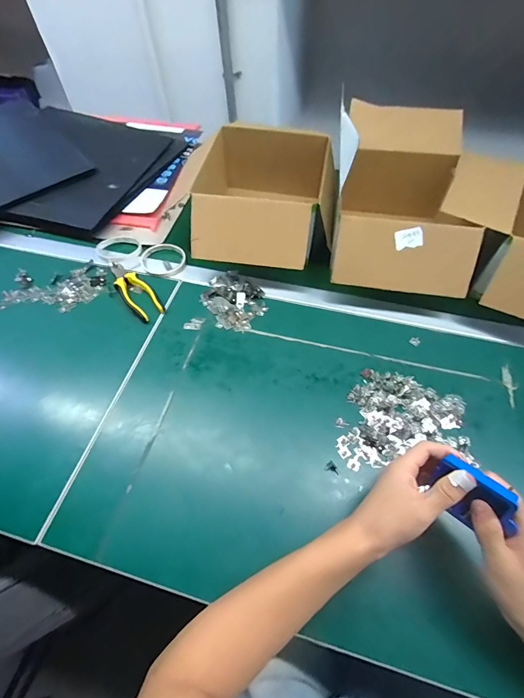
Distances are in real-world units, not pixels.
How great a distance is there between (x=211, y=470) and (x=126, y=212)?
1.871ft

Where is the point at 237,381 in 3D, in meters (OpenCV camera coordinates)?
(-0.037, 0.050, 0.522)

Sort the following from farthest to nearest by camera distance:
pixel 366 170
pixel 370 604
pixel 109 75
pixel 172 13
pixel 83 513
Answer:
1. pixel 109 75
2. pixel 172 13
3. pixel 366 170
4. pixel 83 513
5. pixel 370 604

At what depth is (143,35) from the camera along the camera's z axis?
40.13 inches

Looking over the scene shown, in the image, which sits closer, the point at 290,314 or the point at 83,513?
the point at 83,513

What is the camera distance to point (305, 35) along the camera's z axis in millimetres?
1368

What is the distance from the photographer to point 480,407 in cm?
49.3

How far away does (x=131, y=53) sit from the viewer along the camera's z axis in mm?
1071

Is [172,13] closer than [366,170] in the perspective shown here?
No

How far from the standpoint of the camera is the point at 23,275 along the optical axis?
64.9 cm

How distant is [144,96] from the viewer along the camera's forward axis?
1159 millimetres

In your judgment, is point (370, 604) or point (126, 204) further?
point (126, 204)

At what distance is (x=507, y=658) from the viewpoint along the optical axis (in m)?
0.351

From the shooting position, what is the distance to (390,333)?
1.859ft

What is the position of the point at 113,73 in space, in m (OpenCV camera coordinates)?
(-0.492, -0.909, 1.132)

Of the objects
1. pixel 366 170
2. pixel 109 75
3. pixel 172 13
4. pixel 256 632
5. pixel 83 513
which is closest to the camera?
pixel 256 632

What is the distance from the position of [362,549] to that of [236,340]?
341mm

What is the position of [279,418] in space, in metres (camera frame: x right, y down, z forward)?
(0.024, 0.099, 0.489)

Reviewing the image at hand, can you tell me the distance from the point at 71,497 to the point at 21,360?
29.7 cm

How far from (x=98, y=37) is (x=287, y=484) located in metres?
1.401

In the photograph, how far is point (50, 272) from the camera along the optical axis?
64.9cm

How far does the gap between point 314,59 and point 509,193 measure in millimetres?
1302

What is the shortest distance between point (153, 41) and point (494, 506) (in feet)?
4.551
